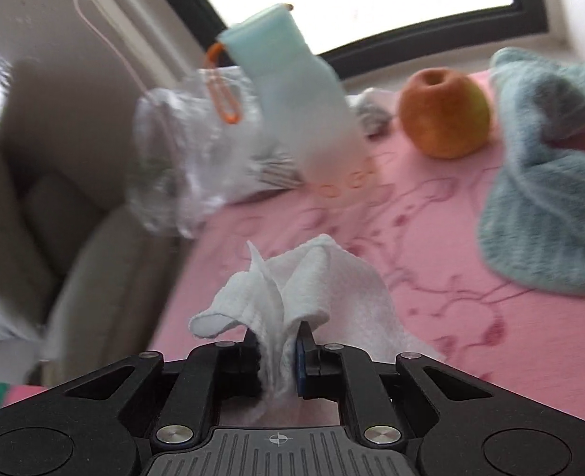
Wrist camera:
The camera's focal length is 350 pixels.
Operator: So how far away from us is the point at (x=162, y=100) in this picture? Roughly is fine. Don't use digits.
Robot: Twenty-eight centimetres
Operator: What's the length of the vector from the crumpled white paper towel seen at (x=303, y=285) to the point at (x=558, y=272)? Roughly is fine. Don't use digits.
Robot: Fourteen centimetres
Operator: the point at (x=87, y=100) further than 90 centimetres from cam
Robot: No
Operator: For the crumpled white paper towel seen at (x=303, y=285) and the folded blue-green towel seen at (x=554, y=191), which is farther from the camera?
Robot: The folded blue-green towel
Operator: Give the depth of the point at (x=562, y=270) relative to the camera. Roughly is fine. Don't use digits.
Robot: Fifteen centimetres
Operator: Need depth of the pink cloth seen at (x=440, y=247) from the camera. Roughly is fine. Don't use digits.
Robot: Twenty centimetres
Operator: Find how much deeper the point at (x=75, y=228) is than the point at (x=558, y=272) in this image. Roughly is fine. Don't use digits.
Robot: Forty-three centimetres
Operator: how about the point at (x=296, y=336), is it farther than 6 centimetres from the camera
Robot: Yes
